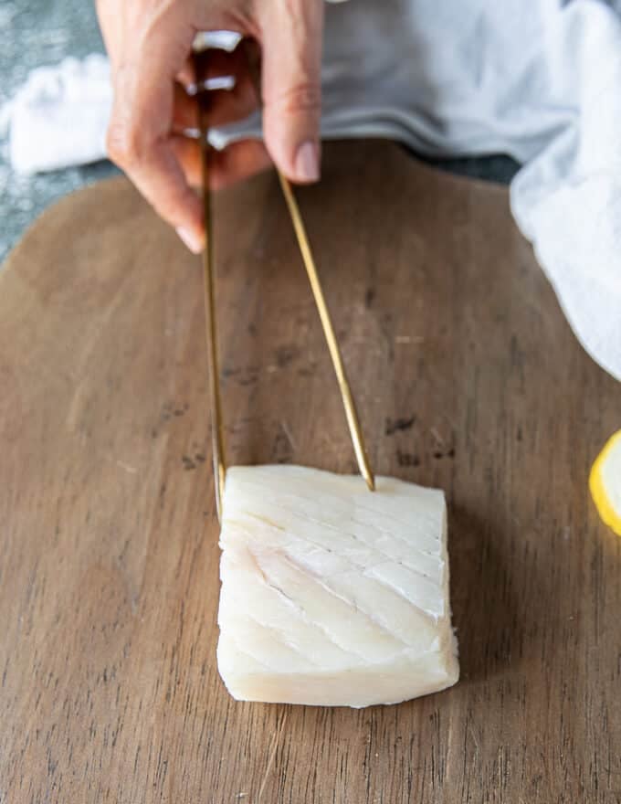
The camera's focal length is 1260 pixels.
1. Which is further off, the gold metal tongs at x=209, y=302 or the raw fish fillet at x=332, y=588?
The gold metal tongs
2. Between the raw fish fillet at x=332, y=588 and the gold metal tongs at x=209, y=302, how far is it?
~109 millimetres
